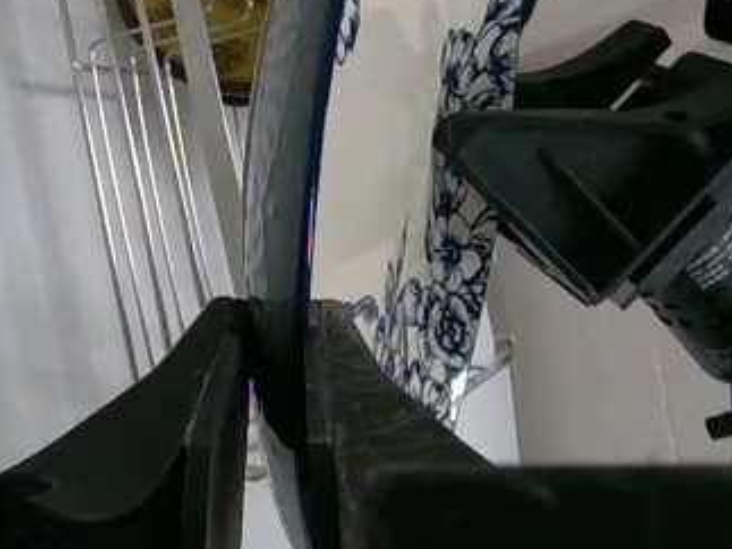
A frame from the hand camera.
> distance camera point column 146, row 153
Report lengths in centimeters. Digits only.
49
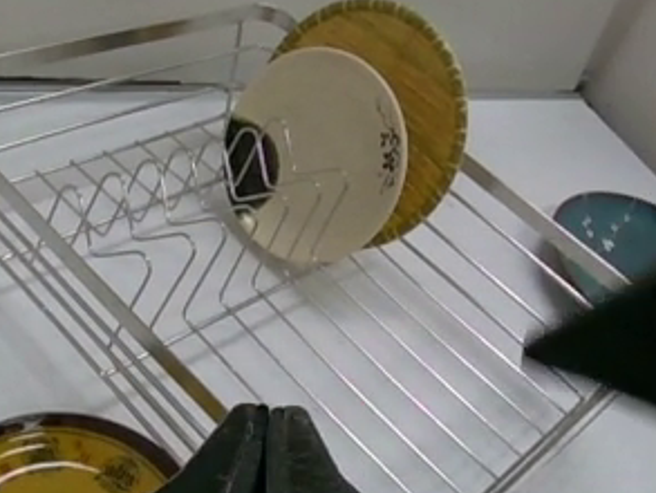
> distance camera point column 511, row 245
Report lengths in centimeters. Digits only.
77
